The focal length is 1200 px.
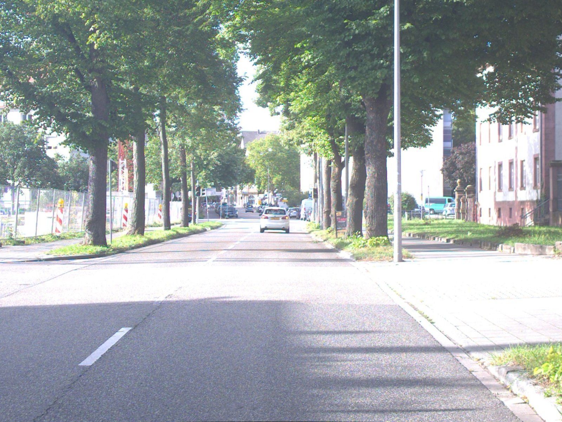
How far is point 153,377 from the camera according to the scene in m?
9.77

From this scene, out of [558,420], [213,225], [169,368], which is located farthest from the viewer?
[213,225]

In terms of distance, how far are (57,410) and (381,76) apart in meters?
24.1

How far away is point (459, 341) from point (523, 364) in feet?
7.48

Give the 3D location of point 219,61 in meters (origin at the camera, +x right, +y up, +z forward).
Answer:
(-2.64, 6.33, 51.32)

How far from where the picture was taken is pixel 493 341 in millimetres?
12098

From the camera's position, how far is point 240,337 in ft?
40.6

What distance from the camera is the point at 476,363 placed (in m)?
10.6

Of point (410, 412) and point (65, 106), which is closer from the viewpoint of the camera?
point (410, 412)

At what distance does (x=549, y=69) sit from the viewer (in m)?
39.0

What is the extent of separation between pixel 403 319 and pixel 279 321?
4.73 feet

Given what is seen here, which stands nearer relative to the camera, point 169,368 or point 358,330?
point 169,368

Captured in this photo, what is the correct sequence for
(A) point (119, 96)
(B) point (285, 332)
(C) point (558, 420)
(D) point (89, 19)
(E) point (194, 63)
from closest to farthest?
1. (C) point (558, 420)
2. (B) point (285, 332)
3. (D) point (89, 19)
4. (A) point (119, 96)
5. (E) point (194, 63)

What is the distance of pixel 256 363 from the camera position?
1064 cm

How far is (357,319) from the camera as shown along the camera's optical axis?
14227mm

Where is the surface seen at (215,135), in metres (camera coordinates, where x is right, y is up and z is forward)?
(-4.03, 4.58, 73.77)

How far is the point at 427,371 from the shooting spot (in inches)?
401

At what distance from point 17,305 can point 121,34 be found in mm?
15802

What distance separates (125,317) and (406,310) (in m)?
3.55

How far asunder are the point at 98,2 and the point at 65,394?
72.3ft

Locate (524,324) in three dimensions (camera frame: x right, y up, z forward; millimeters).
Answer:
(2721, -1263, 13476)

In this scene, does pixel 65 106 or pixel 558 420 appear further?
pixel 65 106

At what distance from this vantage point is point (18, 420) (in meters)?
8.05
